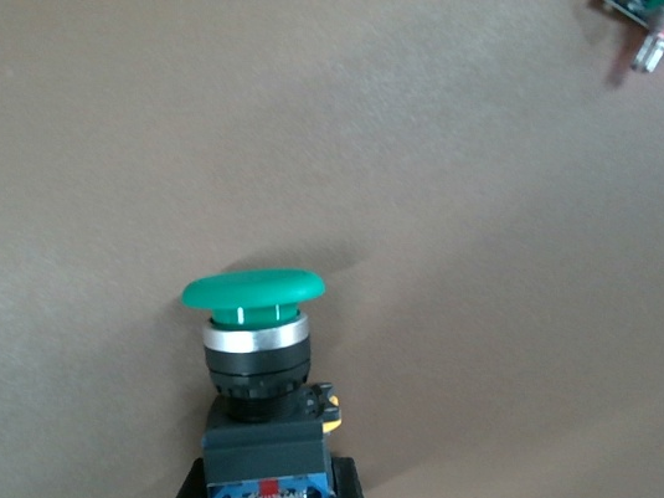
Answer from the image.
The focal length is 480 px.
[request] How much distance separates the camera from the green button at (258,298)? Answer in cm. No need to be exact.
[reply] 12 cm
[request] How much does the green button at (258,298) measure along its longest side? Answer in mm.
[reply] 35 mm
